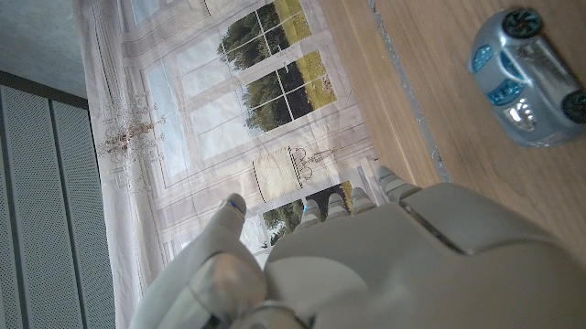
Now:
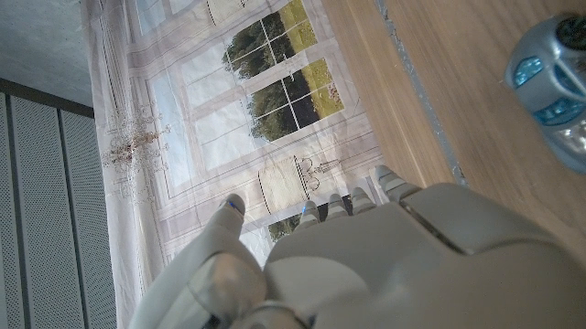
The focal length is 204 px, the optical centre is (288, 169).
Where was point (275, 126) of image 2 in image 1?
[269, 117]
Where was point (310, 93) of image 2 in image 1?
[304, 85]
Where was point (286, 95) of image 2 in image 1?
[280, 86]
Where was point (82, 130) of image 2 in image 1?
[75, 121]
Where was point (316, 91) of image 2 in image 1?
[310, 83]
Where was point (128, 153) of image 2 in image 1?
[124, 143]
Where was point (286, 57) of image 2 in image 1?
[280, 48]
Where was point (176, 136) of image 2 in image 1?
[171, 126]
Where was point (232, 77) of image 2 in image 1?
[227, 68]
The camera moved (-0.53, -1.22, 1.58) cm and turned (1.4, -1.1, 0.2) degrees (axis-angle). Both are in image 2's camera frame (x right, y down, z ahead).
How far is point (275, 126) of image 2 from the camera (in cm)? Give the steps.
In image 1: (269, 117)
Lens distortion: small
Corrected for the turn = (269, 117) rotated by (-1.4, 1.1, -0.2) degrees = (273, 122)
Disparity in y = 122 − 126 = -4 px, too small to triangulate
Depth ≈ 56.3 cm
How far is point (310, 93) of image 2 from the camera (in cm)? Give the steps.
In image 1: (304, 85)
Lens distortion: small, but non-square pixels can throw off triangulation
Depth ≈ 55.1 cm
